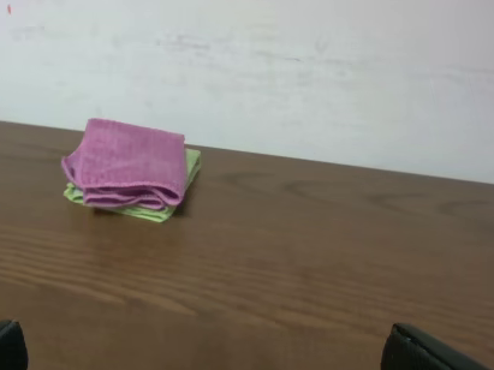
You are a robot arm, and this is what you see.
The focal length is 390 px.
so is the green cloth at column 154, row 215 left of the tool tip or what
Yes
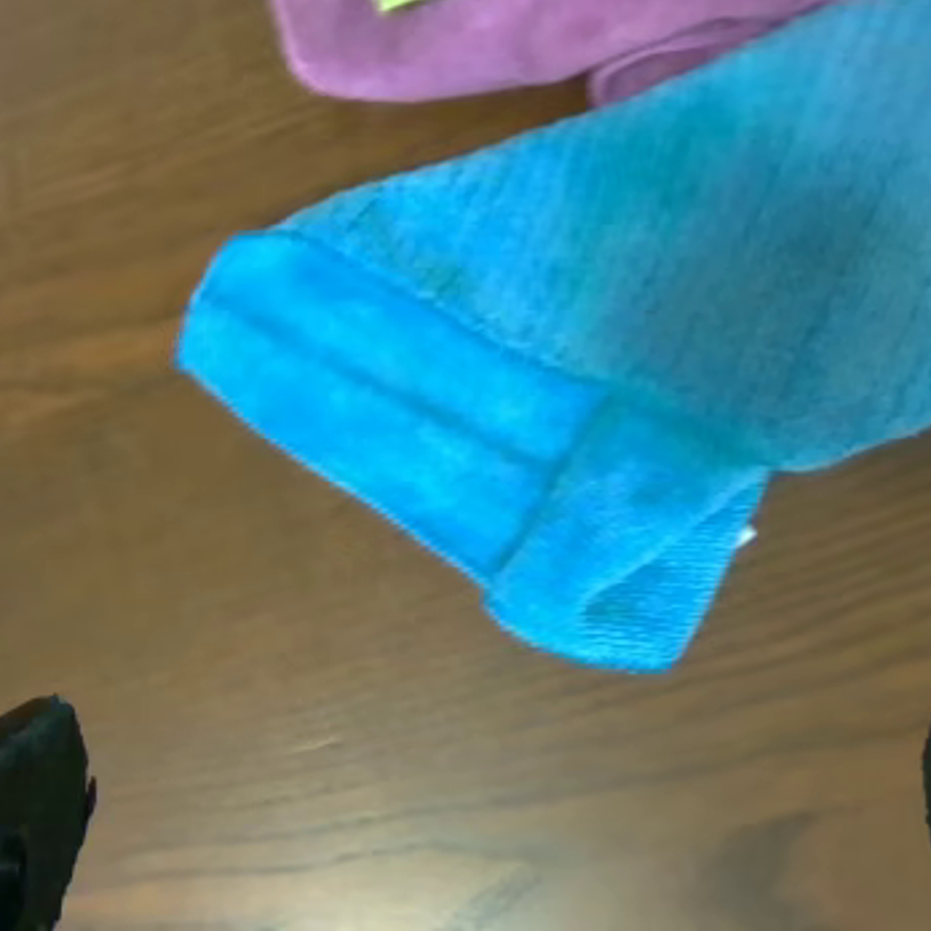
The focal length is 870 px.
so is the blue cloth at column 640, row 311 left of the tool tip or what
No
